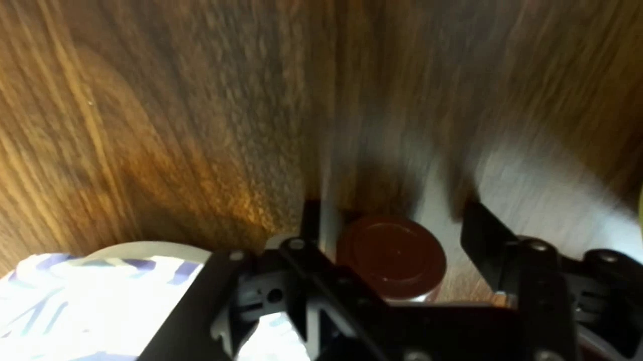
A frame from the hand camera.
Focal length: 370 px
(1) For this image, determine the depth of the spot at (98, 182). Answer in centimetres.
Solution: The spot at (98, 182) sits about 15.5 centimetres away.
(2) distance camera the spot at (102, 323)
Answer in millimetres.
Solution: Roughly 181 millimetres.
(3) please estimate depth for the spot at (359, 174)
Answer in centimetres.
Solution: It's roughly 15.2 centimetres from the lens.
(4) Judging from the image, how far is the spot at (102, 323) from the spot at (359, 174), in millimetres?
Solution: I get 147 millimetres.
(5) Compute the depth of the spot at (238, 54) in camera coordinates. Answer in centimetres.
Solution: I'd estimate 12.1 centimetres.
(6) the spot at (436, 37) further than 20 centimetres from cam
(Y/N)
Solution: N
